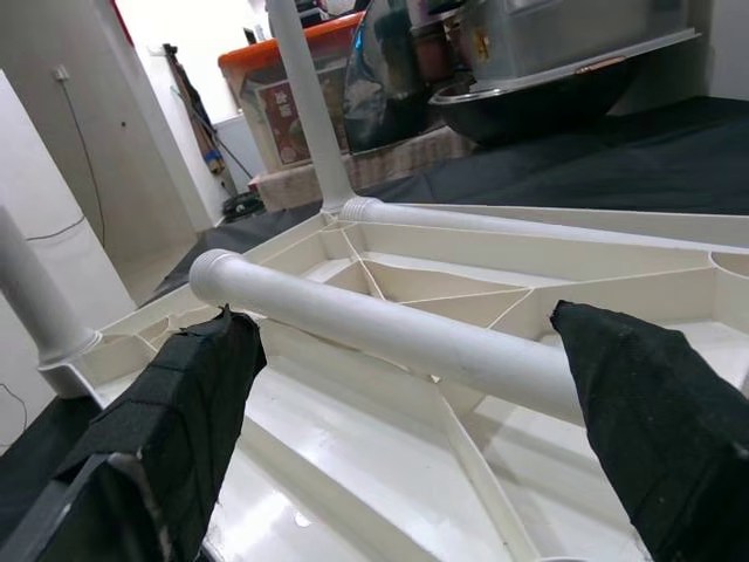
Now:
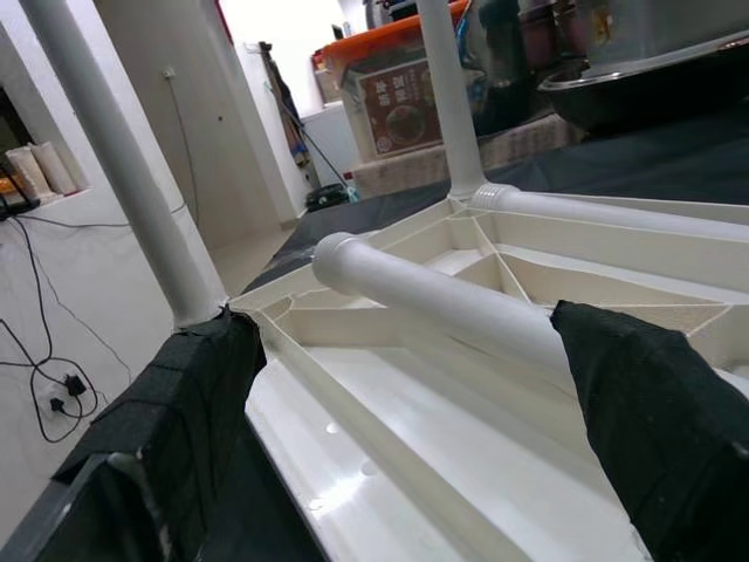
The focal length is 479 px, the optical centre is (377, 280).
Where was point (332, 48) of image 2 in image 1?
[229, 57]
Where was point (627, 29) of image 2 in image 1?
[502, 50]
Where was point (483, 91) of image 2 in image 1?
[382, 103]
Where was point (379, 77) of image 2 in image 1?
[279, 88]
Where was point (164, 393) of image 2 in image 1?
on the gripper
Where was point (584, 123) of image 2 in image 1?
[472, 135]
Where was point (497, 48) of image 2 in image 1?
[394, 61]
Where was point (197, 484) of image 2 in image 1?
on the gripper
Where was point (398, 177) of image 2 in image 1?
[303, 187]
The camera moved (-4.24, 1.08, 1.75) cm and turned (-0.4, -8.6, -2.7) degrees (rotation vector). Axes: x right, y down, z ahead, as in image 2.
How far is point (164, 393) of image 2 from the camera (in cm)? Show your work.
Match in image 1: it moves with the camera, so can't triangulate
Depth by eye ≈ 6.7 cm
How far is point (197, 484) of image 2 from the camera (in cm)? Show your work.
Match in image 1: it moves with the camera, so can't triangulate
Depth by eye ≈ 7.3 cm
